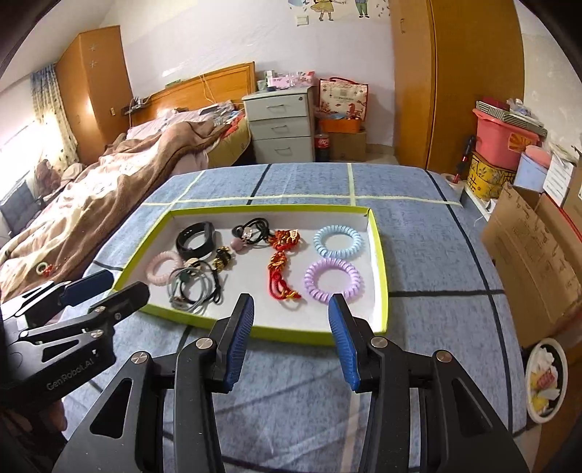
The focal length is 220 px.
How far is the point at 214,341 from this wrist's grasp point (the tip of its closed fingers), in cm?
6.0

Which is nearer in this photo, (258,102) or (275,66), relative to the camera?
(258,102)

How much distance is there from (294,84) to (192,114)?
78.1 centimetres

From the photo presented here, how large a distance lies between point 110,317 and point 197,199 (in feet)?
0.99

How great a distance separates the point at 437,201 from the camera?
0.29 meters

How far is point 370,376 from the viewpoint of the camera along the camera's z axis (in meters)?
0.06

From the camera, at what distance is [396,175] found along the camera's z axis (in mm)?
350

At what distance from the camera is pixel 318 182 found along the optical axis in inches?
13.94

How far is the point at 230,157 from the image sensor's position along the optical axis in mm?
1159

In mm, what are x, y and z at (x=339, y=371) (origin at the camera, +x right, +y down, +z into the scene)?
(39, 99, 151)

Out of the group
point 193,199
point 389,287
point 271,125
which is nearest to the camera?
point 389,287

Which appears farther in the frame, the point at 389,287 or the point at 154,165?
the point at 154,165

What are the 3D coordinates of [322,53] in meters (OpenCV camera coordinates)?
(0.240, -1.390, 1.179)

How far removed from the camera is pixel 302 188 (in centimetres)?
34.5

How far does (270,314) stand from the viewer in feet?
0.64

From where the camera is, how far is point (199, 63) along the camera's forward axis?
1327mm

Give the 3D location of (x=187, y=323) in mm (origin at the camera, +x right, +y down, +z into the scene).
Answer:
(-95, 74, 184)

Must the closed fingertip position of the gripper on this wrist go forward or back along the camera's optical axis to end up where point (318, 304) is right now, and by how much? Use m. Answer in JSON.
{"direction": "forward", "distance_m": 0.068}

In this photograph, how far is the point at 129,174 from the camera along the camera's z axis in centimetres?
80.3

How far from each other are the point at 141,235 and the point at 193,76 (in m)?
1.92

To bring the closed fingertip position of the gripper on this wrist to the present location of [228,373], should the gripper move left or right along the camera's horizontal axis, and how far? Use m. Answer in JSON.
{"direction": "left", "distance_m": 0.022}

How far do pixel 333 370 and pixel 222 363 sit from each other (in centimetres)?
11.6

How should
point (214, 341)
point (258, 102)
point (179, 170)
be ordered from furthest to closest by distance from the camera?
point (258, 102), point (179, 170), point (214, 341)

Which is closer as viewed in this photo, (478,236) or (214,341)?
(214,341)

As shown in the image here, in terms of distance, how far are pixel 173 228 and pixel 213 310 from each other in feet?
0.55

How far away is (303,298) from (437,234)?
0.19 metres

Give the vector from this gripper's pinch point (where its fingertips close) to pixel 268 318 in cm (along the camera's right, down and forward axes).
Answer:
(-2.0, 3.0, 6.2)
